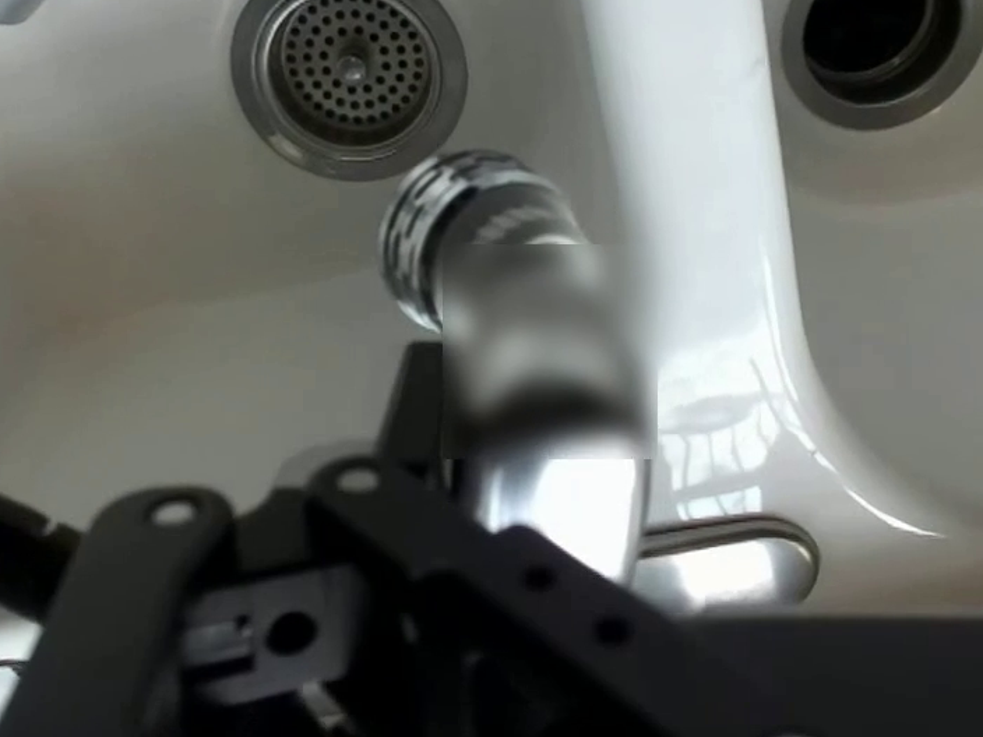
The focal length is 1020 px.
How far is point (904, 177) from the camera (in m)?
0.618
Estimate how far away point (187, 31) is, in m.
0.498
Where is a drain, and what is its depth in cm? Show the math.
Location: (342, 48)
Edges: (232, 68), (464, 68)
Apparent size = 464 - 232 = 232 px
Actual size ≈ 11.5 cm
Distance = focal length · actual size / apparent size = 1020 · 11.5 / 232 = 50.6 cm
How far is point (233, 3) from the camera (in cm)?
49.4
